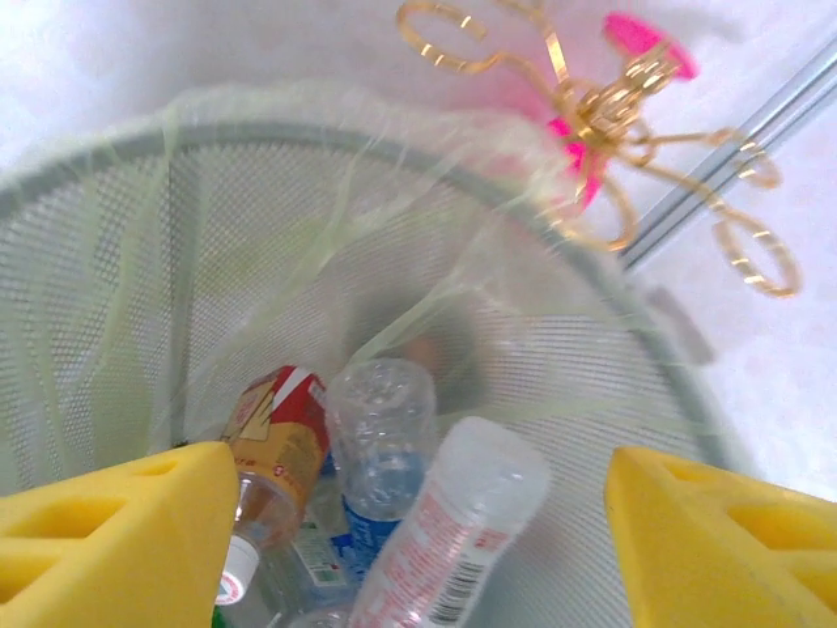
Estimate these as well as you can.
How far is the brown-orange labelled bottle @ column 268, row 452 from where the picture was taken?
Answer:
Measured from the camera, the brown-orange labelled bottle @ column 268, row 452 is 26.9 centimeters away.
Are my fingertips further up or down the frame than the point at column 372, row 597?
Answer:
In the frame, the fingertips appear further up.
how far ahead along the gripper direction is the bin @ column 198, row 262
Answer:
The gripper's remaining advance to be level with the bin @ column 198, row 262 is 13.0 centimeters.
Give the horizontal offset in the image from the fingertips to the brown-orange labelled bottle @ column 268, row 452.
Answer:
Lining my fingers up with the brown-orange labelled bottle @ column 268, row 452 takes a sideways move of 8.1 centimeters left.
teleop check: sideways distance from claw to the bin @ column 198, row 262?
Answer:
The arm's lateral step to align the jaws with the bin @ column 198, row 262 is 9.7 centimeters left.
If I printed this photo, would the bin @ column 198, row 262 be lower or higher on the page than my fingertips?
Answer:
In the photo, the bin @ column 198, row 262 appears higher than the fingertips.
